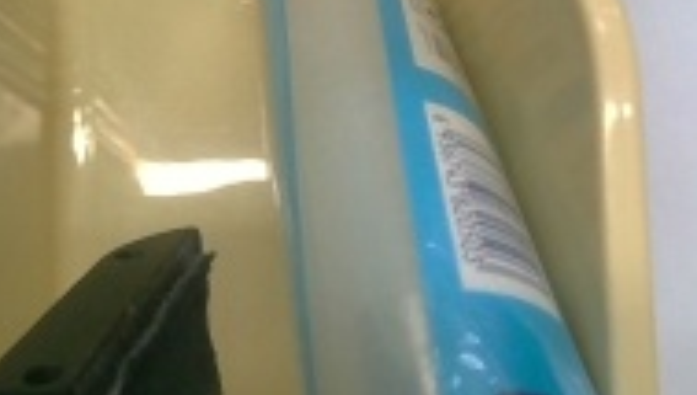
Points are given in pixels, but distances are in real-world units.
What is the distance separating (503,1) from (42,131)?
17.1cm

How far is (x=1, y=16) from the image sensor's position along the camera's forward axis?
0.254 metres

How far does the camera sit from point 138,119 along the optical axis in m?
0.306

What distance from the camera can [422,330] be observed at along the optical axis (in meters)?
0.127

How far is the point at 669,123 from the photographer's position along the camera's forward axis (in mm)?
321

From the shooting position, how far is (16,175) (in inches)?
10.39

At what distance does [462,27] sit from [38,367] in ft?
0.691

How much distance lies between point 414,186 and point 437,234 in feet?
0.054

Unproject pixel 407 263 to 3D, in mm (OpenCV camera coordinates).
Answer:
(11, 12, 144)

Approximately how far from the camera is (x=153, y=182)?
304 millimetres

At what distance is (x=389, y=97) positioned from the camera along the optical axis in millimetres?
189

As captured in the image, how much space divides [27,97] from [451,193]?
175 mm

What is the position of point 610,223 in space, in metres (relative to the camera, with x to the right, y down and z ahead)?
(0.052, 0.005, 0.155)

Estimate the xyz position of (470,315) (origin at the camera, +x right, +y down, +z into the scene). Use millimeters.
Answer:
(20, 19, 130)

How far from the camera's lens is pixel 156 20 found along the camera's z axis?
30.9cm

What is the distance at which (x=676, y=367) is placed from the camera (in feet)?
1.025
